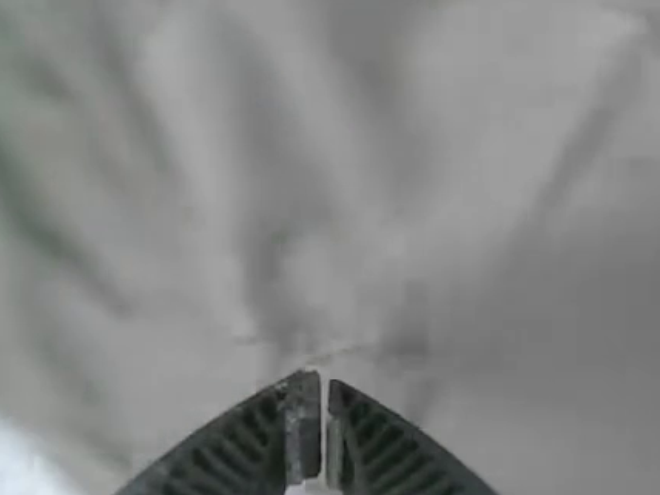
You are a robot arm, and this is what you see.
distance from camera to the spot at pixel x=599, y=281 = 0.16 m
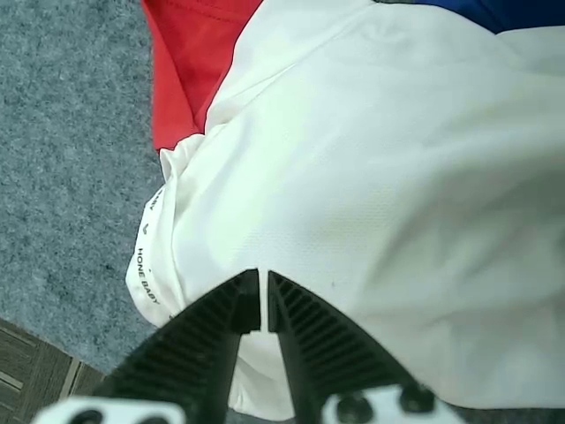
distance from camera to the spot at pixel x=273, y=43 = 0.20 m
